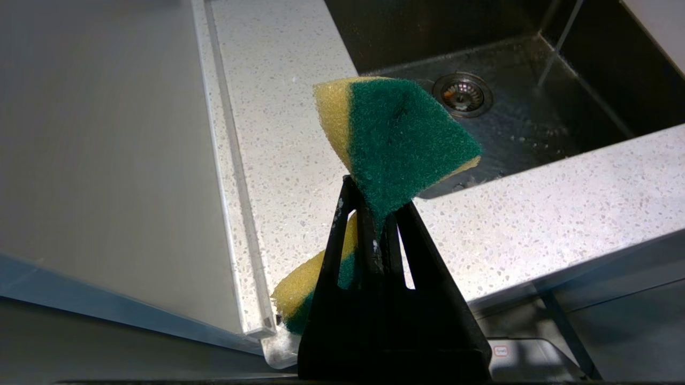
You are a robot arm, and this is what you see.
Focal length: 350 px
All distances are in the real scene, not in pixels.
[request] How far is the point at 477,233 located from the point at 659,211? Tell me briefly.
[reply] I'd say 167 mm.
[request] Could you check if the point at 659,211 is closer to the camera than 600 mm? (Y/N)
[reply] Y.
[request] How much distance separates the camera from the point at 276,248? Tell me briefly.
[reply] Roughly 299 mm.
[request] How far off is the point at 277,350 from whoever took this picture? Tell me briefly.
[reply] Looks like 273 mm.
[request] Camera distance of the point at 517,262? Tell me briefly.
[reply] About 298 mm from the camera.
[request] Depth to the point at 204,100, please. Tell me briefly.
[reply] Somewhere near 355 mm.
